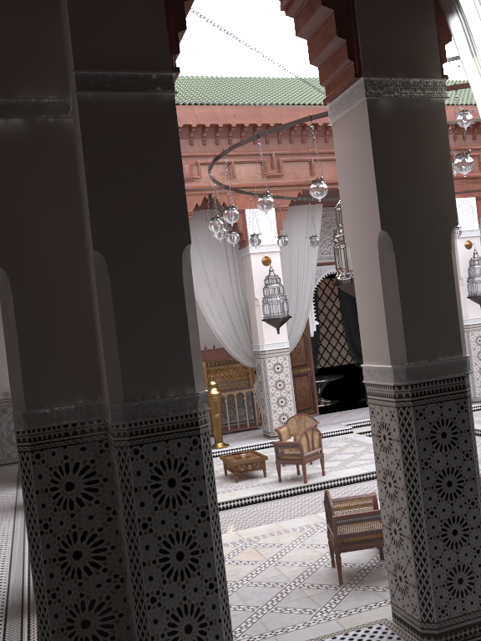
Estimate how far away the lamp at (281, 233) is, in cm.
504.7
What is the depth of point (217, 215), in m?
3.826
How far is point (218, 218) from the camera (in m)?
4.142
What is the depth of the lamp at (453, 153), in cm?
499.9
